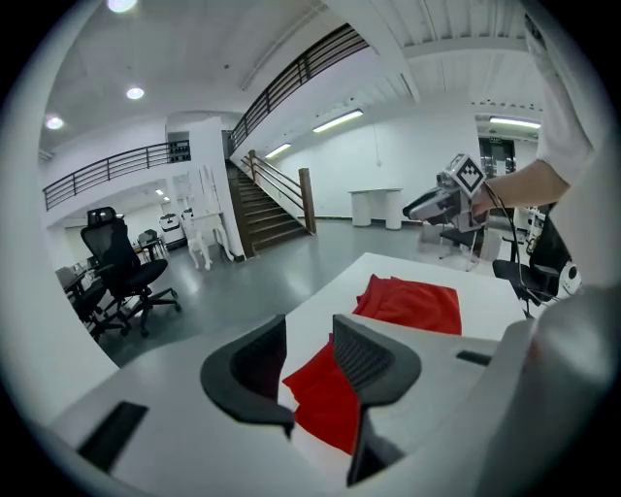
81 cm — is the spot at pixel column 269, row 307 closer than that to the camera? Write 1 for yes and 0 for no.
0
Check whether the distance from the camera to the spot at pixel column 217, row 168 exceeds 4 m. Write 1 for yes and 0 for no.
0
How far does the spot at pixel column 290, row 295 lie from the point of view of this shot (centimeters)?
Roughly 124.1 cm.
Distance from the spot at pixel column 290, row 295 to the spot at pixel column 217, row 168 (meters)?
1.883 m or so.
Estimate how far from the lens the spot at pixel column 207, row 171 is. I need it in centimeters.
Its depth is about 194.7 cm.
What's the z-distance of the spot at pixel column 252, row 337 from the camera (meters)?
The depth is 0.074 m.
